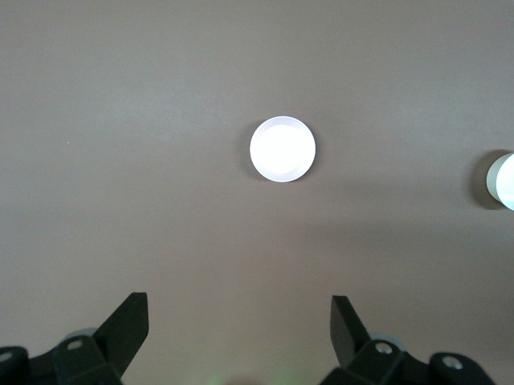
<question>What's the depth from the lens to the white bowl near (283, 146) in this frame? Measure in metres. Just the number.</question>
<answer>0.609</answer>
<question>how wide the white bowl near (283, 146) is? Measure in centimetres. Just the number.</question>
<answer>12.2</answer>
